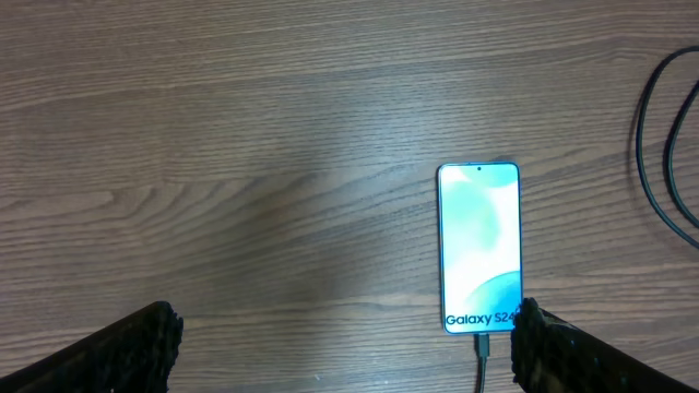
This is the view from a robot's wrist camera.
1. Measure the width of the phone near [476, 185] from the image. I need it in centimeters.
7.4
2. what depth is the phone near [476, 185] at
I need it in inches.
12.8
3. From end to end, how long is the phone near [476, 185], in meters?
0.157
